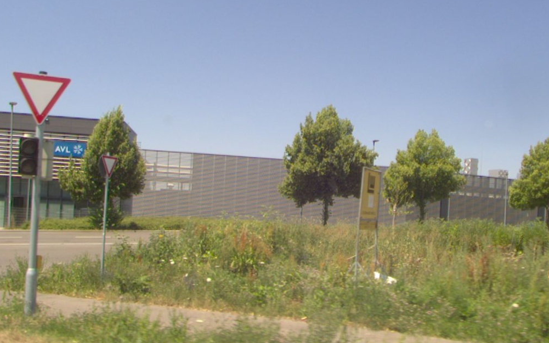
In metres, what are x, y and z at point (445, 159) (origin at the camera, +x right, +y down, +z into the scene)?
(15.62, -1.00, 48.87)

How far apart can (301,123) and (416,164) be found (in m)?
11.2

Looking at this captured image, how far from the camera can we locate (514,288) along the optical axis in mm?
10510

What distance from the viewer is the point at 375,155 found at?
4595 centimetres

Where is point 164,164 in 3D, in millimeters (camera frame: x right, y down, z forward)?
(-12150, -714, 59982)

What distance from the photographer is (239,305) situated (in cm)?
1106

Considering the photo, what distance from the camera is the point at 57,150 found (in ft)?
190

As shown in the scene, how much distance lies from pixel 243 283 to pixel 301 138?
35118 mm

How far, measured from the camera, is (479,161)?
73749 mm

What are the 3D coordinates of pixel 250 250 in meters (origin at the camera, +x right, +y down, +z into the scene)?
(-0.59, 1.92, 13.54)

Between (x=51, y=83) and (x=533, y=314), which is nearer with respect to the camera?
(x=51, y=83)

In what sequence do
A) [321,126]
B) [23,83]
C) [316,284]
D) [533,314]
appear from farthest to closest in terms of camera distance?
[321,126] → [316,284] → [533,314] → [23,83]

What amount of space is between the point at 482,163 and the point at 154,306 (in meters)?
69.2

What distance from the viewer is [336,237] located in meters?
23.1

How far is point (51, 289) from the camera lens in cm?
1257

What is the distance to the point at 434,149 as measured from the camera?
49.2 m

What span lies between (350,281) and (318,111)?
34.4 meters

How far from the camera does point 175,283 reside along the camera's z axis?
12092 mm

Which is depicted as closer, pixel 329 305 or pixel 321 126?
pixel 329 305

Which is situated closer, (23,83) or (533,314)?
(23,83)

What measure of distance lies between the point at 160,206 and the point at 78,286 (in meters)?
47.7

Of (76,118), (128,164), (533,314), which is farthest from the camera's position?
(76,118)

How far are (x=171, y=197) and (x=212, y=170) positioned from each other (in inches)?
212
